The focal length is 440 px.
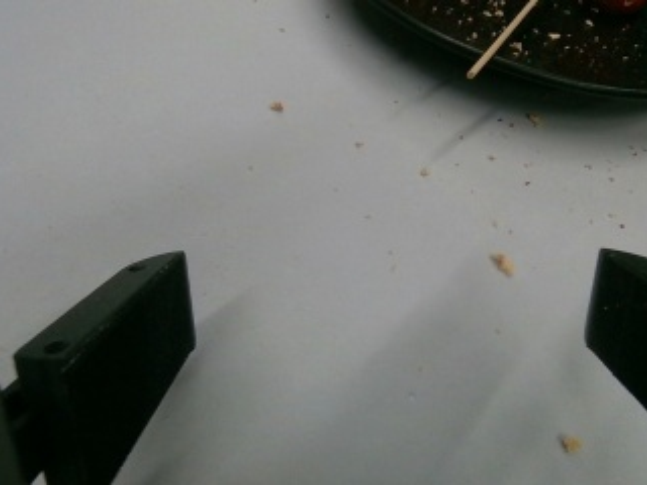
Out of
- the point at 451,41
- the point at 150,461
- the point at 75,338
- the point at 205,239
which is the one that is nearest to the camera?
the point at 75,338

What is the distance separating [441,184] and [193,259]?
81mm

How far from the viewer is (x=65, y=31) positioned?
0.17 m

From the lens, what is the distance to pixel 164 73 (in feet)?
0.53

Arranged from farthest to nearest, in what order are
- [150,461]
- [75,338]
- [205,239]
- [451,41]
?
[451,41]
[205,239]
[150,461]
[75,338]

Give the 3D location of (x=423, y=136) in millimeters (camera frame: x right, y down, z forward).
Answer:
(36, -38, 154)

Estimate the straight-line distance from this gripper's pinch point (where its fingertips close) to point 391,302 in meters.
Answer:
0.01

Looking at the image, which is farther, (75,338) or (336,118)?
(336,118)

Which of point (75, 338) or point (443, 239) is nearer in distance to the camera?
point (75, 338)

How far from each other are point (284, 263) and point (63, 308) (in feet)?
0.18

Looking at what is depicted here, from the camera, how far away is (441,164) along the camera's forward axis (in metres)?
0.15

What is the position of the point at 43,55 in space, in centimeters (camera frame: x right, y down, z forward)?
(-9.9, -6.7, 16.0)

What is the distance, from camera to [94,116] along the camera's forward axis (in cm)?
14.6

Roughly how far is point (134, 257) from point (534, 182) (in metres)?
0.13

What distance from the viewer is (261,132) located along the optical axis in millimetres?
148

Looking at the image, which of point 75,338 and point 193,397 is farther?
point 193,397

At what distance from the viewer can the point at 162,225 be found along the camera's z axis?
126 millimetres

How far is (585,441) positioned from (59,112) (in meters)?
0.18

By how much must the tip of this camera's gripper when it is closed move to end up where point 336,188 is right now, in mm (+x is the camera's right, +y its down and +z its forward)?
(-11, -24, 25)

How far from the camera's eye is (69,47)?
16.3 cm

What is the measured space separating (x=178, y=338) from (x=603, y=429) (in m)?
0.10

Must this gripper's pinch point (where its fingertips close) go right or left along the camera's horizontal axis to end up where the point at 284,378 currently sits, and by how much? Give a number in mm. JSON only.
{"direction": "left", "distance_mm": 24}

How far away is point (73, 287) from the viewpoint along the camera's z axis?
0.11 m

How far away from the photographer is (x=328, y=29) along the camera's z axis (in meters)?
0.18

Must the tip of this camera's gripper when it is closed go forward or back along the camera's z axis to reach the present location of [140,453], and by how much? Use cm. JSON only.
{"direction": "back", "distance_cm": 1.8}

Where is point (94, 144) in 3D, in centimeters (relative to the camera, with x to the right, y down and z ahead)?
(-7.1, -3.1, 14.0)

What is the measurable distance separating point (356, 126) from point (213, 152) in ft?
0.16
